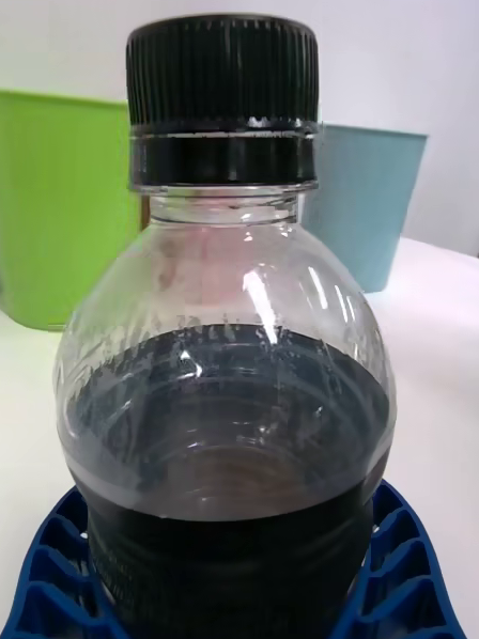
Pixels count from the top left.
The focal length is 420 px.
The real-world distance between the light blue bin seen at (x=370, y=202) and point (x=350, y=42) is approximately 35 cm.
From the lens, the light blue bin seen at (x=370, y=202) is about 57 cm away.
The photo places point (x=364, y=157) at a depth of 55 cm.
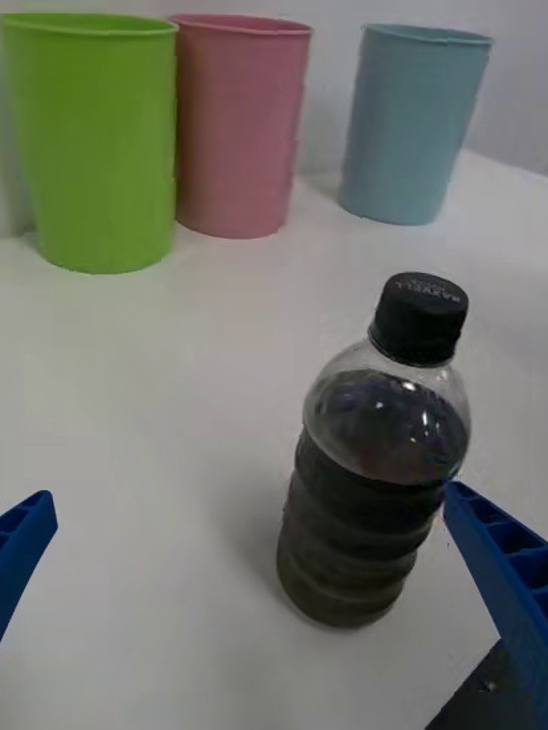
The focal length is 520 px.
The real-world distance between point (x=543, y=131) and the PET bottle seen at (x=376, y=459) is approximately 138 cm.
From the lens, point (x=146, y=433) is about 36 cm away.
The photo places point (x=376, y=353) at a depth of 20 cm.
